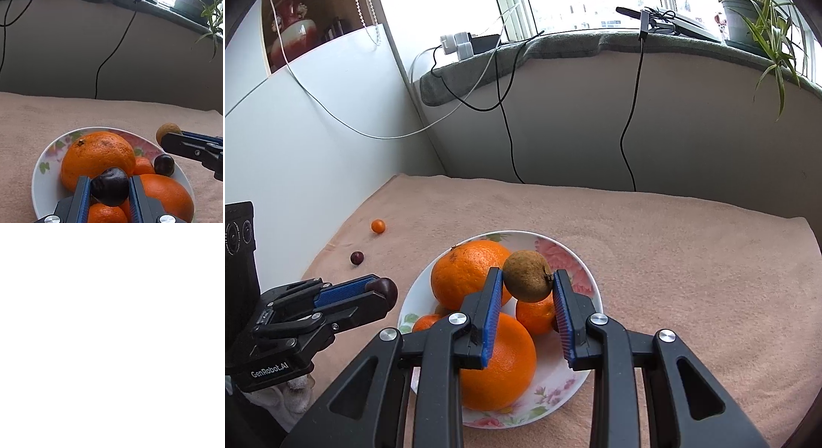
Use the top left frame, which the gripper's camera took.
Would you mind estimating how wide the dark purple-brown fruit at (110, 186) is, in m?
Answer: around 0.024 meters
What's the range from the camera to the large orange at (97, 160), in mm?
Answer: around 172 millimeters
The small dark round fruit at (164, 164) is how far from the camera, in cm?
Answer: around 23.3 centimeters
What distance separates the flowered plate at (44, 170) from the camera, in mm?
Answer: around 193 millimeters
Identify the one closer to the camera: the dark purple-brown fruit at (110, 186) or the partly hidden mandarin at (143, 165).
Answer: the dark purple-brown fruit
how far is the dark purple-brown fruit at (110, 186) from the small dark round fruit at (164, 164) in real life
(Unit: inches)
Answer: around 5.3 inches
